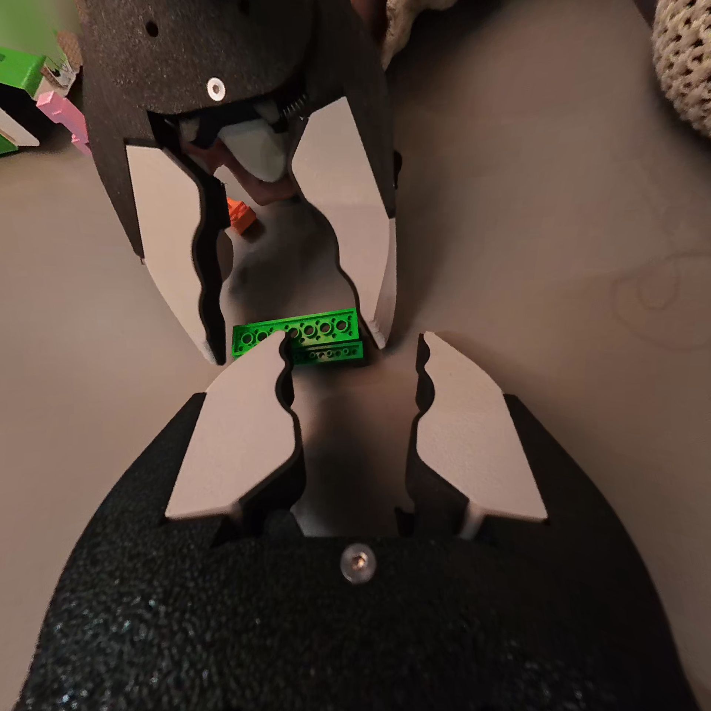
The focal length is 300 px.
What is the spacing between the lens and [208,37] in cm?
9.1

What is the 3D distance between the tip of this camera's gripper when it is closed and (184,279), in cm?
7.8

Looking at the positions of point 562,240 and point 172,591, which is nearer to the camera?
point 172,591

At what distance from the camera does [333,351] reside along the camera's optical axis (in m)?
0.140

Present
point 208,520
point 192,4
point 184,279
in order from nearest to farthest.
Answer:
point 208,520, point 192,4, point 184,279

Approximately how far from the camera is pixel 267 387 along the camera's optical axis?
9.3 cm

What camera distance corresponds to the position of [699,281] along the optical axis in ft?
0.426

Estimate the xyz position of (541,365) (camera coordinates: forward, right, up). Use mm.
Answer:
(132, 82, -5)

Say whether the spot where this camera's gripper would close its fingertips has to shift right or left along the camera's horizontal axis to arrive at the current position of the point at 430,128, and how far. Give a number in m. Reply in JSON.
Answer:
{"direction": "right", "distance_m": 0.046}

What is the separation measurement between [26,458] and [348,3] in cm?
26.0

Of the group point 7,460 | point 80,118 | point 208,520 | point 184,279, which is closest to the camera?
point 208,520

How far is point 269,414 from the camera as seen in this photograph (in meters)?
0.083

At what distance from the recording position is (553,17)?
19.5 centimetres

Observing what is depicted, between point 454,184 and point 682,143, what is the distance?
111mm

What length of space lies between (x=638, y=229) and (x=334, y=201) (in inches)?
5.75

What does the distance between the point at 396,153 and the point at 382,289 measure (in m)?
0.103

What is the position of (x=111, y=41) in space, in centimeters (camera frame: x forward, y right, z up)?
(9.3, -7.6, 9.8)

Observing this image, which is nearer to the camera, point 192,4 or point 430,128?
point 192,4

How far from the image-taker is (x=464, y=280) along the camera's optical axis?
0.497 feet

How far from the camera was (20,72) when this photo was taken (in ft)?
0.749

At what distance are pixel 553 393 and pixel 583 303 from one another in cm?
4.5

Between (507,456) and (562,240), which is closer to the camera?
(507,456)

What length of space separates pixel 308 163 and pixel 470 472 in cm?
11.1

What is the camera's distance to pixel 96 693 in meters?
0.037

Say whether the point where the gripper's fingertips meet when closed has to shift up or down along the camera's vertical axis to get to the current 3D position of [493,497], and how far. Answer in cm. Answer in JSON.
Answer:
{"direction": "down", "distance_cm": 3.9}

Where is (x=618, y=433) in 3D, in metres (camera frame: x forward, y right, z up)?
(0.119, 0.105, -0.031)

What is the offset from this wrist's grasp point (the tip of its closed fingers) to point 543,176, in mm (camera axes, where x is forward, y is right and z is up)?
(17, 101, 87)
